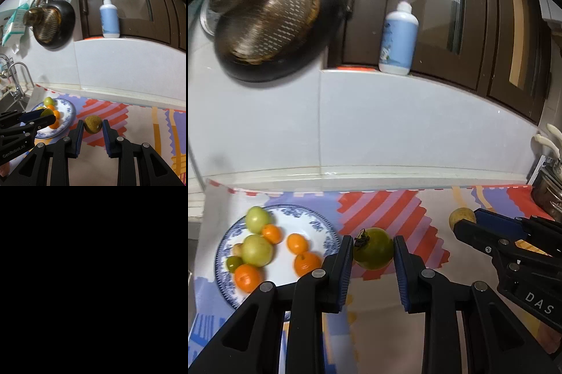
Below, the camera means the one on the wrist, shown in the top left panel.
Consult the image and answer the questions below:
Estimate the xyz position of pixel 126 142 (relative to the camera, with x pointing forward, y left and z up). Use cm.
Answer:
(6.7, -3.1, -4.5)

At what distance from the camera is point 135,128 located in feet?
0.79

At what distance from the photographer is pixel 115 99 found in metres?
0.34

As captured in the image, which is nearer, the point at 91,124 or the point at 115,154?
the point at 115,154

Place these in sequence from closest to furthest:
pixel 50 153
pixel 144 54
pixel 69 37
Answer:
pixel 50 153, pixel 144 54, pixel 69 37

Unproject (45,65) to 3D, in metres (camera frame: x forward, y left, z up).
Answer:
(0.391, 0.246, 0.146)

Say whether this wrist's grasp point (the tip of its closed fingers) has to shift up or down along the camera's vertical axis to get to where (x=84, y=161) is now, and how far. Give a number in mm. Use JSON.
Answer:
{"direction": "down", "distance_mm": 127}

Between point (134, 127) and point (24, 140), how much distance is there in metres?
0.28

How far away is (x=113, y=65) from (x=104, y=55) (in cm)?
4.6

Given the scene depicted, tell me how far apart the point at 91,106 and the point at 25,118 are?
260mm

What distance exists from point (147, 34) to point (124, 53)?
0.469 ft

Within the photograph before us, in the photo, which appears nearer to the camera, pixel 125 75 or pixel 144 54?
pixel 144 54

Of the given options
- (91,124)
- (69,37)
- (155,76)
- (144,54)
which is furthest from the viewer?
(69,37)

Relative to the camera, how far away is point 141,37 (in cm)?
24.3

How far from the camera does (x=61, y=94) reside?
42.2 centimetres

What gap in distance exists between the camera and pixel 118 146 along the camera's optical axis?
0.221 feet

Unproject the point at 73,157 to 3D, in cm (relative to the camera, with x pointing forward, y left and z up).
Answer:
(6.1, 1.7, -5.6)

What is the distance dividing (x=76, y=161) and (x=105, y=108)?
0.22 m

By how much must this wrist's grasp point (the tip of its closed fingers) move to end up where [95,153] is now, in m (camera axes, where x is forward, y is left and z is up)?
(0.064, -0.005, -0.112)

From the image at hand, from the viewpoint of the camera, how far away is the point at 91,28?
0.29 metres

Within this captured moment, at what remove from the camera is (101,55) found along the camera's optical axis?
0.918 ft

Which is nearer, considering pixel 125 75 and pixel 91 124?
pixel 91 124

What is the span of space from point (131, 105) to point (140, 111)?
0.04 meters

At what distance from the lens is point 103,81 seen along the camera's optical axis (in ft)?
1.09

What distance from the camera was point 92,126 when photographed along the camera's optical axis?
0.367 ft

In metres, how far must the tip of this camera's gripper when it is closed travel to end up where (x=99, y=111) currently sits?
0.20

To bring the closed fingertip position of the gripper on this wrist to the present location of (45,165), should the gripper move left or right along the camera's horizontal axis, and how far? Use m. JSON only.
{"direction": "left", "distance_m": 0.040}
